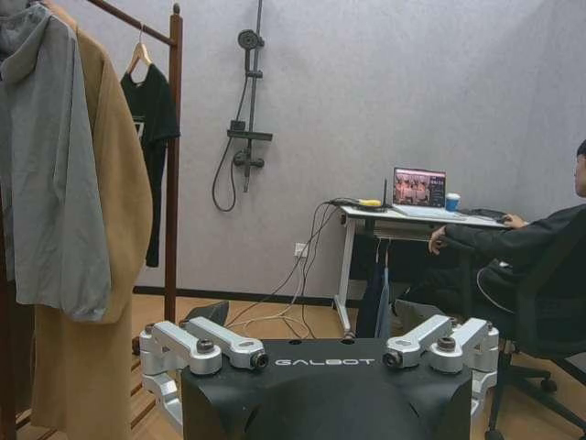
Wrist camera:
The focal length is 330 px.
Tell me whether the black shirt at (x=148, y=114) is closer to the camera than the spot at (x=512, y=301). True or false?
True

What's the straight distance from the black shirt at (x=148, y=114) over to the spot at (x=197, y=200), in m? Digits only.
0.99

Can you estimate how far the spot at (x=512, y=301) is from the spot at (x=467, y=18), in m? Digits only.
1.63

Depth reading at the spot at (x=327, y=51), in m? Digits only.
1.89

